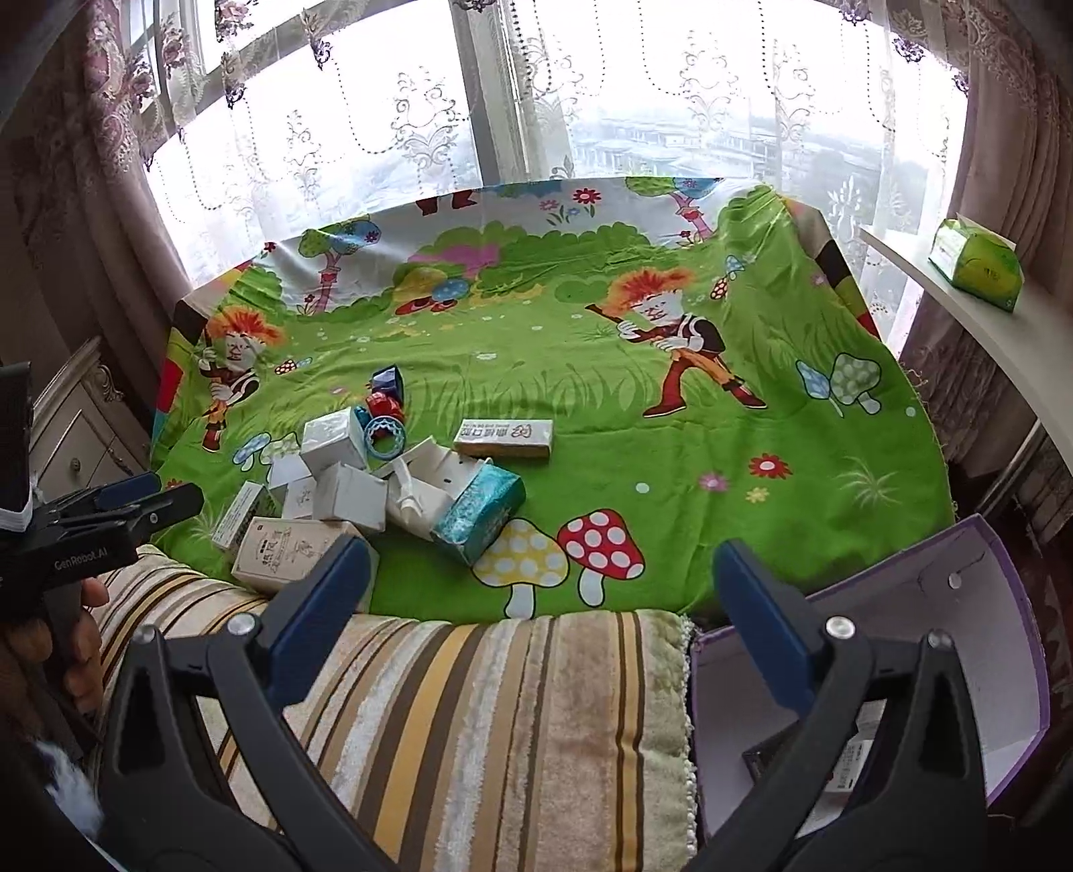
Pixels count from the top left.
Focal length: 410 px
Prompt: Before I pick it up, is the teal packet located at (480, 514) wider than 2 centimetres?
Response: Yes.

Prompt: What's the camera depth reading for the teal packet located at (480, 514)? A rough figure will do. Spell it out.
Response: Twenty-seven centimetres.

